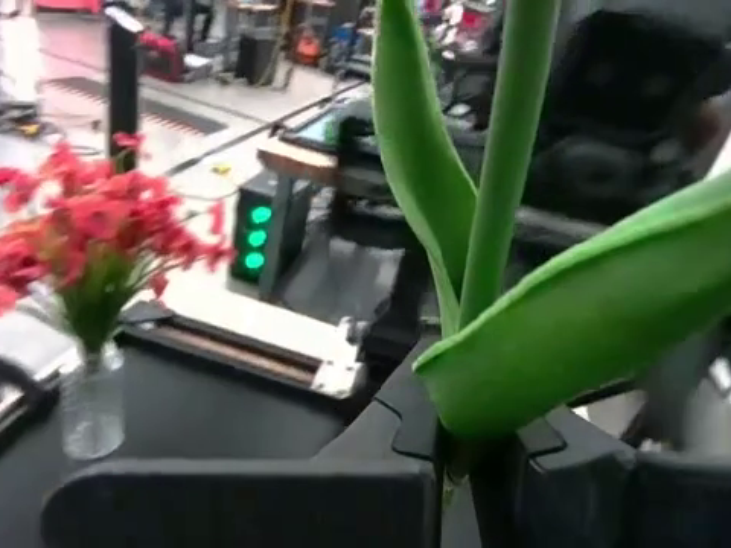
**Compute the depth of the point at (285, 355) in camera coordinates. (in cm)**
75.2cm

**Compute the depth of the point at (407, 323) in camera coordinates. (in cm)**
61.8cm

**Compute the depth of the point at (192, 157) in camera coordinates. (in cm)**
367.9cm

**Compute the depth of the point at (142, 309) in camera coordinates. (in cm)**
76.4cm

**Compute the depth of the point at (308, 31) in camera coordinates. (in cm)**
554.3cm

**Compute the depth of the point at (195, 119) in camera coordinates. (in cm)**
445.2cm

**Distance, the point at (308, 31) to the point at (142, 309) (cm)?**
552.1cm

